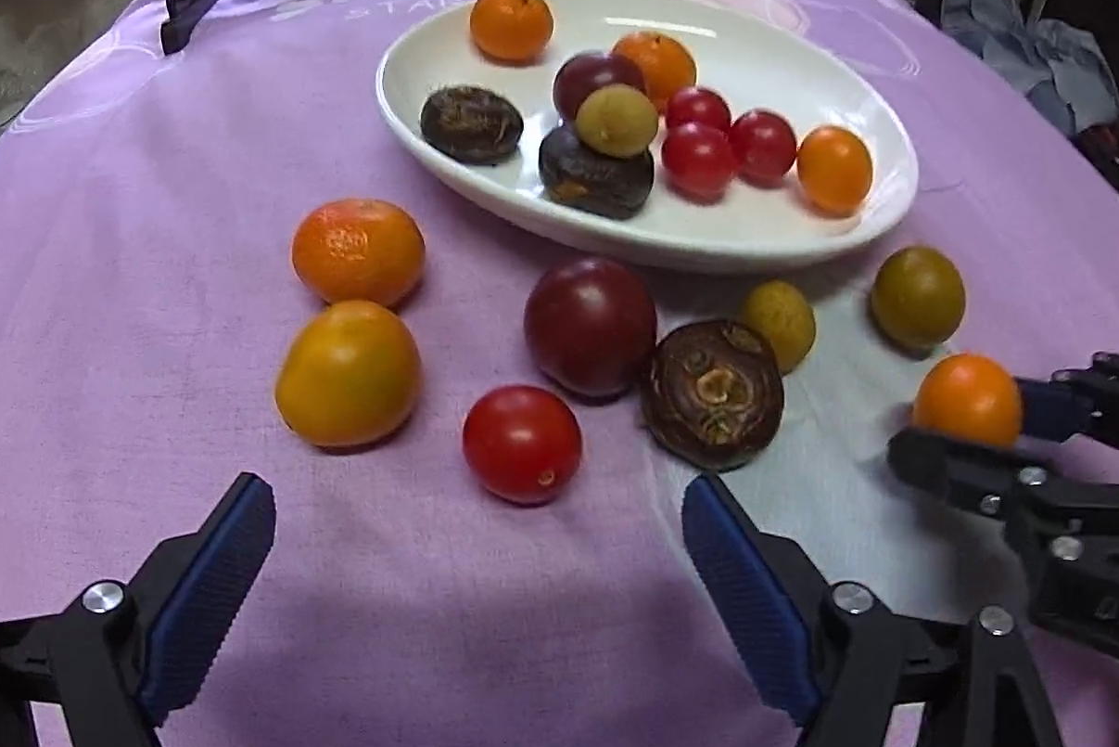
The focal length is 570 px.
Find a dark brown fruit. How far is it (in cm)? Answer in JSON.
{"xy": [714, 386], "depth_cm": 14.3}
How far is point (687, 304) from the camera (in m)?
0.186
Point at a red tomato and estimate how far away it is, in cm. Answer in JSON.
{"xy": [523, 441], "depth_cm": 13.2}
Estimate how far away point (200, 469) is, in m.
0.153
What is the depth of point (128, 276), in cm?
20.5
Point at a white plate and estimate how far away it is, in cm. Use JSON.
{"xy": [750, 59], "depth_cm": 28.7}
